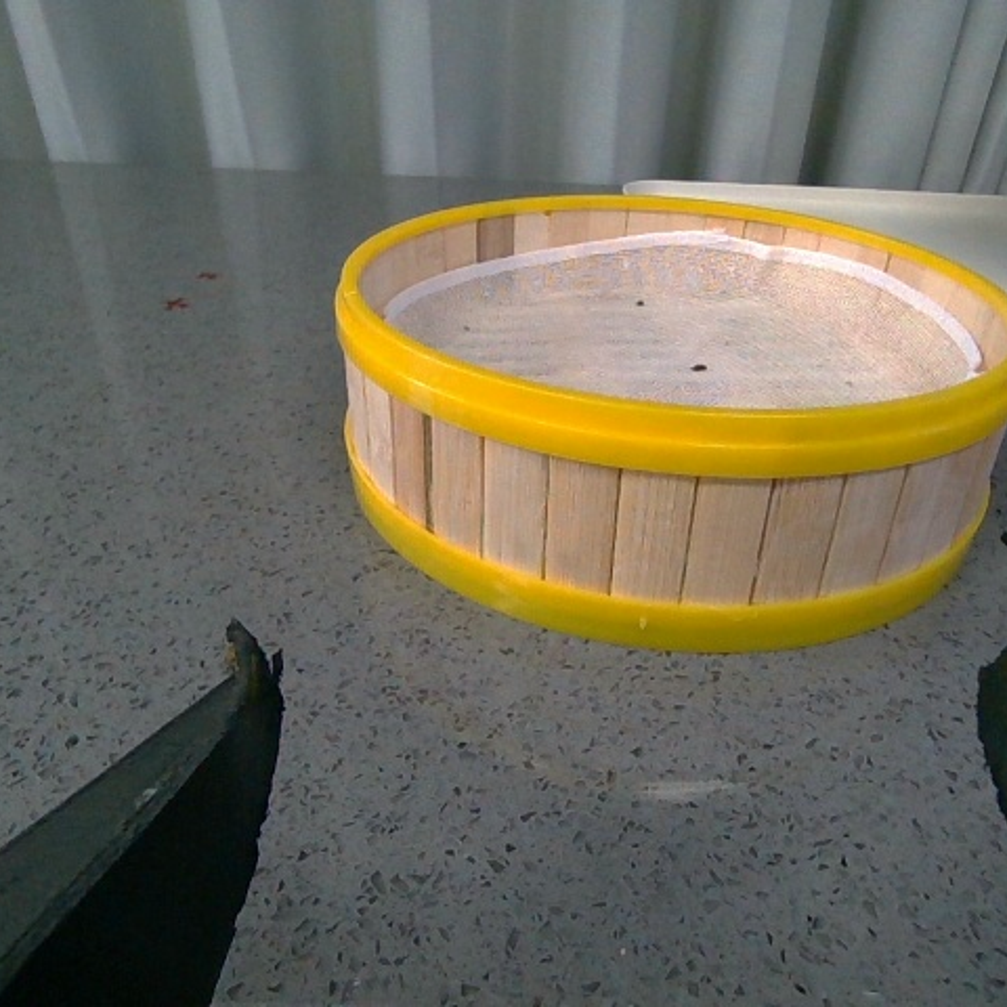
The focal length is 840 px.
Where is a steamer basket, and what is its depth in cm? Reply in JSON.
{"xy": [643, 519], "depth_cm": 19.8}
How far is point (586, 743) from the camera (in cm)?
19.0
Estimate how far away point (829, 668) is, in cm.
21.5
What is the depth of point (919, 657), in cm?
22.1
